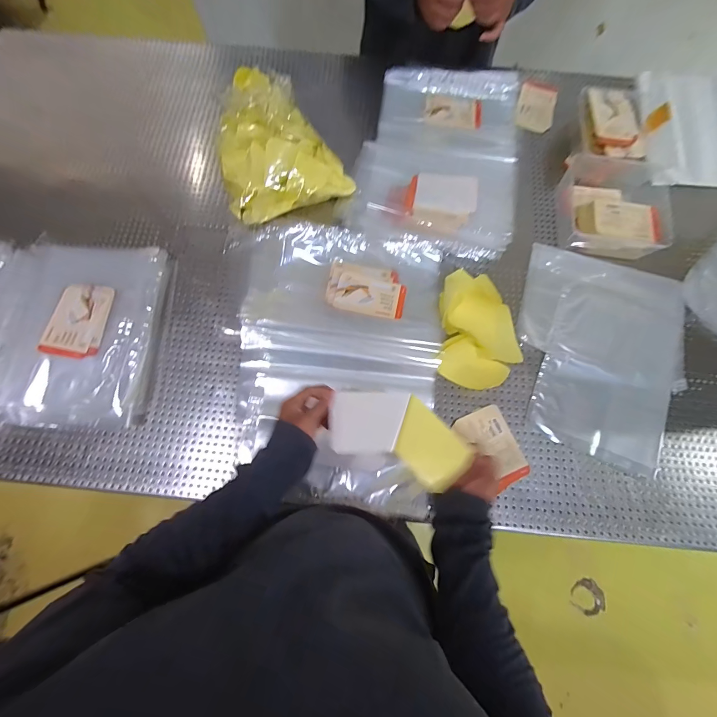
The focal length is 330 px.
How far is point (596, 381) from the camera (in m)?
0.62
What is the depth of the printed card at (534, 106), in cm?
79.7
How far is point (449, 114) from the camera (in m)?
0.78
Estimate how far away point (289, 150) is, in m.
0.63
